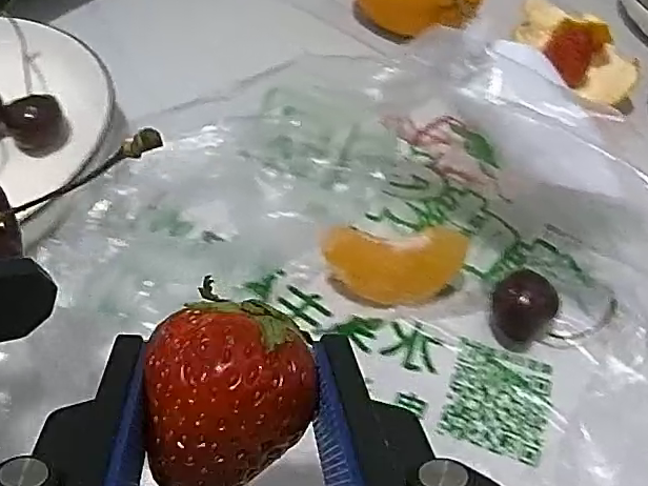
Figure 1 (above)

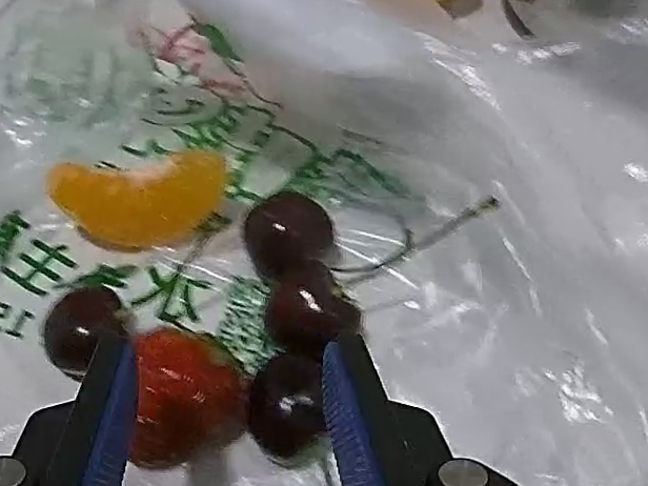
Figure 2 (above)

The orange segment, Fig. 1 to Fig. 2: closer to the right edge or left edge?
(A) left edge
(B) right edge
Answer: (A)
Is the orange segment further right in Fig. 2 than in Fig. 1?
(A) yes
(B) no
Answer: (B)
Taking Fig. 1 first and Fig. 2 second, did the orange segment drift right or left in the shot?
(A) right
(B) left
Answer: (B)
